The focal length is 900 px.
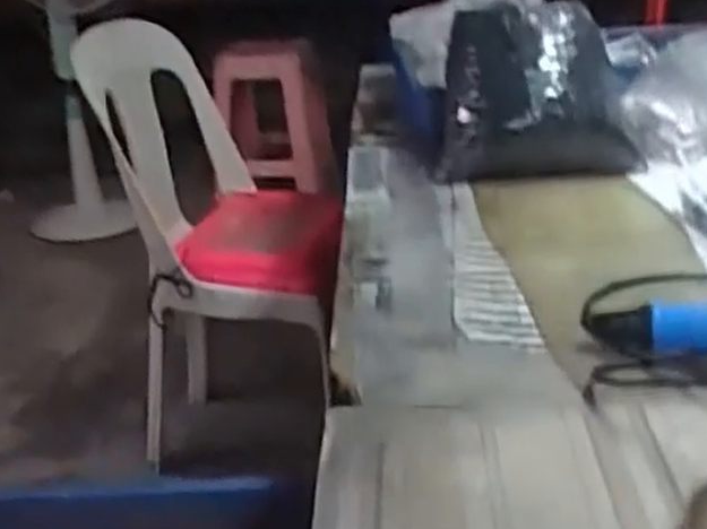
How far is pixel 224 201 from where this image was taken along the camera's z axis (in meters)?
1.818

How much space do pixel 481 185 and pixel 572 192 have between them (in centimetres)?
11.1

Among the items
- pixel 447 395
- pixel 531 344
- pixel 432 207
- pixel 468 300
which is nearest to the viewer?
pixel 447 395

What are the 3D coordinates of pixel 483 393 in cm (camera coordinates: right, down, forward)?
(9.5, 9.5, 65.3)

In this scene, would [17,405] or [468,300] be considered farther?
[17,405]

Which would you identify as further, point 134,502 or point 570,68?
point 570,68

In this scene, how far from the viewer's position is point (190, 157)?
181.2 cm

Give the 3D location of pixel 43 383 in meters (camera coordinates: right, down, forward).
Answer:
(-0.738, 0.284, 2.162)

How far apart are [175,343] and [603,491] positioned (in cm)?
161.4

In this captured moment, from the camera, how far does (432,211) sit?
40.17 inches

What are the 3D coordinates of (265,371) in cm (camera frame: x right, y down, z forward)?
(-19.7, 24.0, 201.6)

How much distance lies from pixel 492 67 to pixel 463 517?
0.715m

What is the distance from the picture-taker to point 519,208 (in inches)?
41.39

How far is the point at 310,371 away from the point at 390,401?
1372 mm

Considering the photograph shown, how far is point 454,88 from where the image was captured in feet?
3.811

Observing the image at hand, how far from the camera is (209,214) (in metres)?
1.796

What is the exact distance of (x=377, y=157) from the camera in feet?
4.100

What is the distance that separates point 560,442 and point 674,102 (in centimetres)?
71.1

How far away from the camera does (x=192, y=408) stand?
2031mm

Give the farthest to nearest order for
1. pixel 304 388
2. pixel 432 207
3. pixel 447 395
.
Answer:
pixel 304 388, pixel 432 207, pixel 447 395

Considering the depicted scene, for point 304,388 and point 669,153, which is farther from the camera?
point 304,388

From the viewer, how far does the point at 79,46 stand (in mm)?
1707

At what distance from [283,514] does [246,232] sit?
104.4 centimetres
